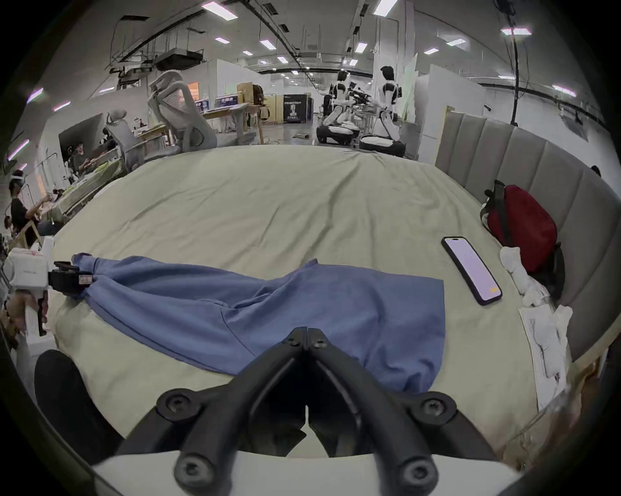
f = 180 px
How much distance separates the camera from the surface at (452,241)? (Unit: inches)
Answer: approximately 11.9 inches
I'm trying to tell which is farther from the camera, the surface at (313,103) or the surface at (285,353).
Answer: the surface at (313,103)
Distance from camera to the surface at (215,137): does it exceed 60 inches?
Answer: no
Distance of the surface at (360,110) from the lens? (Unit: inches)
Answer: approximately 109.5 inches
Does the surface at (189,334) fall at a range of less than 2.7 inches from the camera?
Answer: no
Is the surface at (325,315) less than 14 inches away from where the picture was taken?
Answer: yes
Let me check the distance from the surface at (452,241) to the surface at (189,334). (Unit: inches)
Answer: approximately 17.9 inches
From the surface at (360,110), how far is the surface at (215,137)? (Unit: inches)
Answer: approximately 121.4 inches
